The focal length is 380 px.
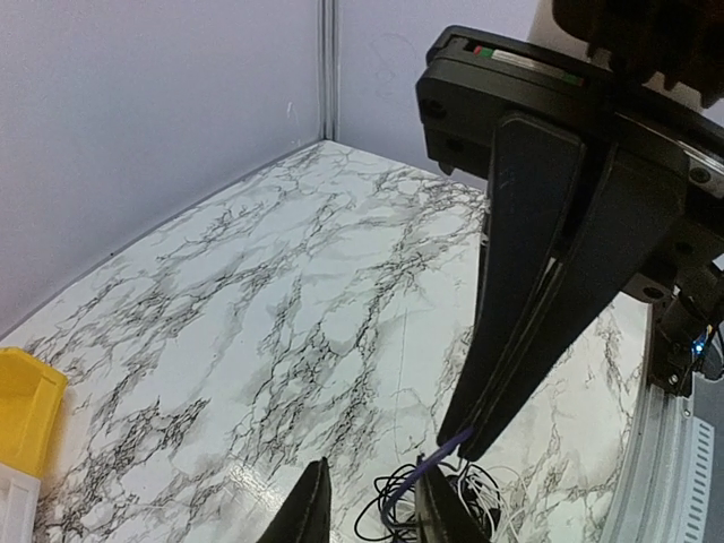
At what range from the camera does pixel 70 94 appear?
360mm

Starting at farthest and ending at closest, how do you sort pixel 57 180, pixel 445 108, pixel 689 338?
pixel 57 180, pixel 689 338, pixel 445 108

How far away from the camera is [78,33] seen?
32.5 cm

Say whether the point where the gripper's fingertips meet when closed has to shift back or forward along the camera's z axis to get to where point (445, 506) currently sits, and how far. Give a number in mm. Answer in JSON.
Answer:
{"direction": "back", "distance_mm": 25}

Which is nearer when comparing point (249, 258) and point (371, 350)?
point (371, 350)

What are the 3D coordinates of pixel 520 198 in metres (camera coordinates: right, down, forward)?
(0.032, -0.017, 0.075)

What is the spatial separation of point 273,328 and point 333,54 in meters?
0.618

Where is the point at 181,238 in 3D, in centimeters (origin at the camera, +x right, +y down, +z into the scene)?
(-28.7, -6.3, 53.5)

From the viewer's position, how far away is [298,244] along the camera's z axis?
0.526 m

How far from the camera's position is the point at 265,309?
1.427 ft

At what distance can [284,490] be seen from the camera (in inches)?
11.17

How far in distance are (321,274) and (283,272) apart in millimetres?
51

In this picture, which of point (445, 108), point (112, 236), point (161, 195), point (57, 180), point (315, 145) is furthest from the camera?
point (315, 145)

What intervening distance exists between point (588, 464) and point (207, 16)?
2.548 ft

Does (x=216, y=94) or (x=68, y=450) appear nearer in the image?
(x=68, y=450)

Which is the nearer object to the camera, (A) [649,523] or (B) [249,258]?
(A) [649,523]

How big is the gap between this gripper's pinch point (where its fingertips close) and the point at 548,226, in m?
0.076

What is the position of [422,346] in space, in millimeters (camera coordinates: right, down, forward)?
(57, 72, 402)

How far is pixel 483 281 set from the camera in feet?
0.264

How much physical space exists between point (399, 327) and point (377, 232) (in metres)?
0.178

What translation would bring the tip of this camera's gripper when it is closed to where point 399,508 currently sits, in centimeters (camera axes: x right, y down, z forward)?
(2.4, 13.6, 18.3)

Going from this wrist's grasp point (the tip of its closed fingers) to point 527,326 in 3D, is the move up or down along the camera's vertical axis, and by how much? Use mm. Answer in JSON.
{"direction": "up", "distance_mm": 43}

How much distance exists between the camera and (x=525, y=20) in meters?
0.484

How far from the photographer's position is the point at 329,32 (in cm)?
68.6

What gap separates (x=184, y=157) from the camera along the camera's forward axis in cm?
57.3

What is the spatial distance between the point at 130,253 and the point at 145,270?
2.35 inches

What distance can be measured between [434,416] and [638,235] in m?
0.308
